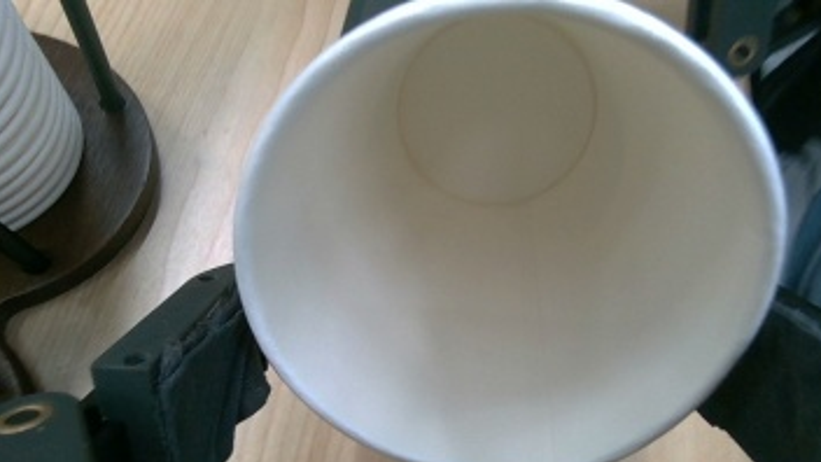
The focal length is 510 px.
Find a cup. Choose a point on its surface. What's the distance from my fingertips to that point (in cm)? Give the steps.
Where the fingertips would meet: at (463, 309), depth: about 11.2 cm
Cup: at (511, 204), depth: about 12.0 cm
Forward = object depth - fingertip depth = 12.0 - 11.2 = 0.8 cm
Right of the fingertips: about 1.2 cm
Down from the fingertips: about -2.4 cm
Total distance = sqrt(forward^2 + right^2 + down^2) = sqrt(0.8^2 + 1.2^2 + (-2.4)^2) = 2.8 cm
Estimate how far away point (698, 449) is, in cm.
19.3
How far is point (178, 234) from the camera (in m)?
0.18
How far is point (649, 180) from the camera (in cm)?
8.3
